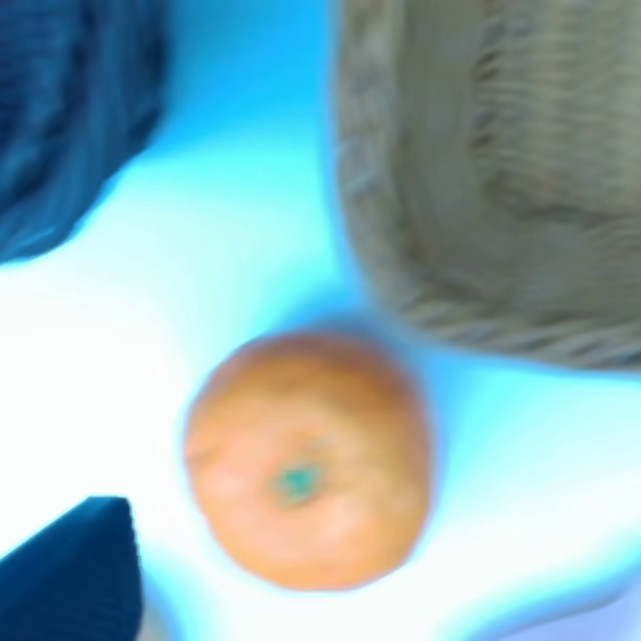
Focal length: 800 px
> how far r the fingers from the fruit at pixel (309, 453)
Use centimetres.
about 8.7 cm
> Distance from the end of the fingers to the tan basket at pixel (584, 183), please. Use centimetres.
about 14.0 cm
